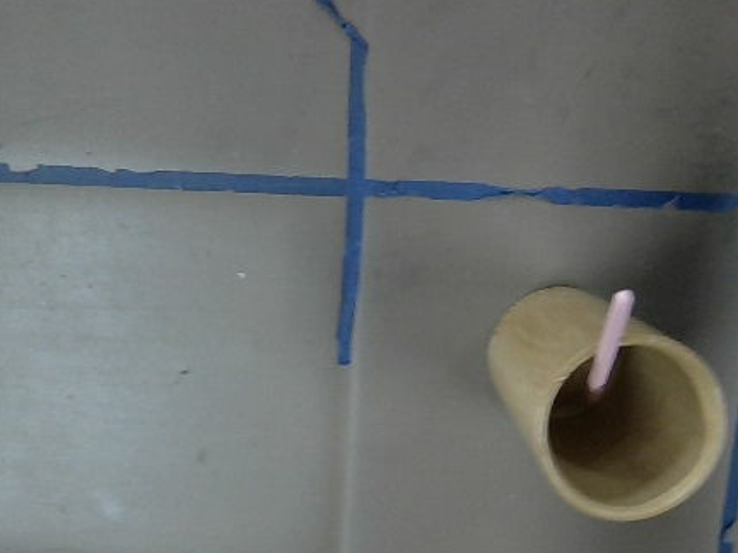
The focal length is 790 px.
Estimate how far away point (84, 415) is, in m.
0.461
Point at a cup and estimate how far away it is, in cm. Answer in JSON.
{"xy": [626, 453], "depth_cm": 39.8}
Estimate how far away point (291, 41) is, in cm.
42.3
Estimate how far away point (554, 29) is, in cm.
42.5
